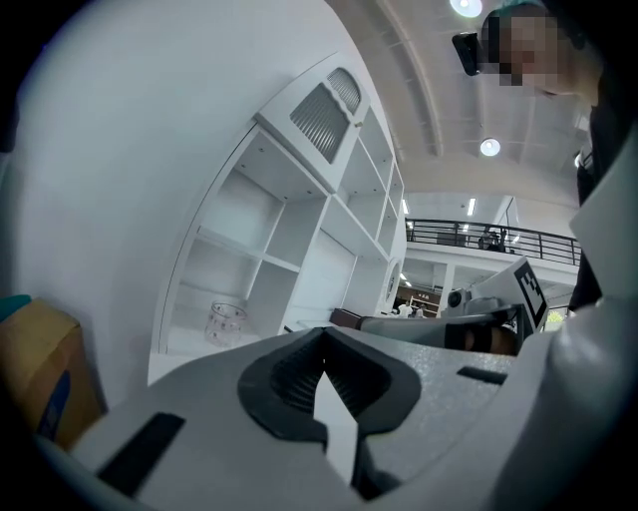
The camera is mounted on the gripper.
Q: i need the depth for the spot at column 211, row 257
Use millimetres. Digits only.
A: 437
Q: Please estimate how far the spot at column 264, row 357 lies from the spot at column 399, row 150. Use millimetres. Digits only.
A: 5731
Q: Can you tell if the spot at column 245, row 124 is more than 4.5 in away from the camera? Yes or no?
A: Yes.
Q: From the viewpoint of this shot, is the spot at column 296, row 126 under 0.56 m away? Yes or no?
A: Yes.
